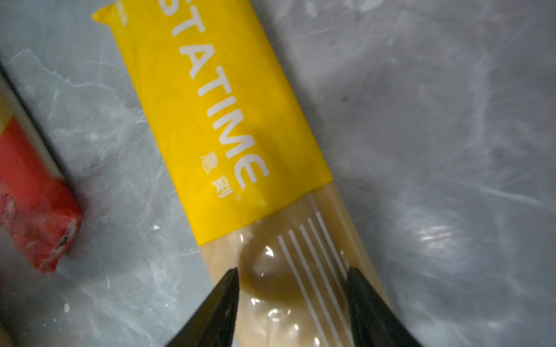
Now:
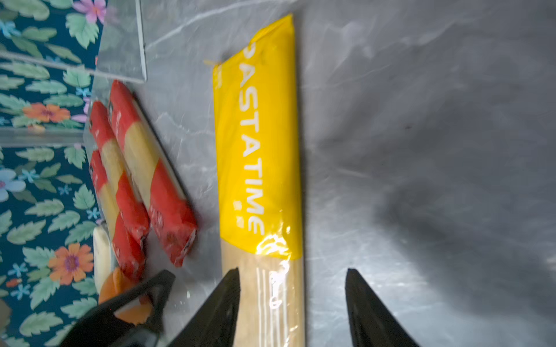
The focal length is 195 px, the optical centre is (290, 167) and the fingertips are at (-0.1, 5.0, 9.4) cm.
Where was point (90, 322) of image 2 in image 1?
out of view
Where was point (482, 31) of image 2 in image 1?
[415, 10]
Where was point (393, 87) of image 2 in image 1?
[333, 53]
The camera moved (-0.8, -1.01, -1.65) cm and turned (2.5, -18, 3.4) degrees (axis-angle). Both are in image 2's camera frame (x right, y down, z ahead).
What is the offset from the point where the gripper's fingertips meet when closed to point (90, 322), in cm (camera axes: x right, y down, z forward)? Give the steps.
Match in image 1: out of view, so can't triangulate
Depth by eye ≈ 17.1 cm
Right of the camera ≈ -17.6 cm
Down from the camera ≈ 12.8 cm
Offset = (right, down, depth) - fingertips = (-17.6, 12.8, 17.1) - (-0.1, 5.0, 9.4) = (-17.5, 7.8, 7.7) cm
Between the fingers? no
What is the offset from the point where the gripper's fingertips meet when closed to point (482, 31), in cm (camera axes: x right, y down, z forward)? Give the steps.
Match in image 1: (415, 10)
Lens distortion: small
With the camera's turn undone = (415, 10) rotated by (-2.5, 18, -3.4) degrees = (505, -32)
Parallax in y = -32 - 31 = -63 px
Pixels from centre = -32 - 167 = -199 px
Depth = (focal length × move down - pixels from centre × move ahead) / parallax = (195 × (-1.01) - (-199) × (-1.65)) / (-63) = (-196.95 - 328.35) / (-63) = -525.3 / (-63) = 8.3 cm
Right of the camera ≈ 8.2 cm
Down from the camera ≈ -5.5 cm
Offset = (right, down, depth) - fingertips = (8.2, -5.5, 8.3) - (-0.1, 5.0, 9.4) = (8.3, -10.5, -1.1) cm
Between the fingers? no
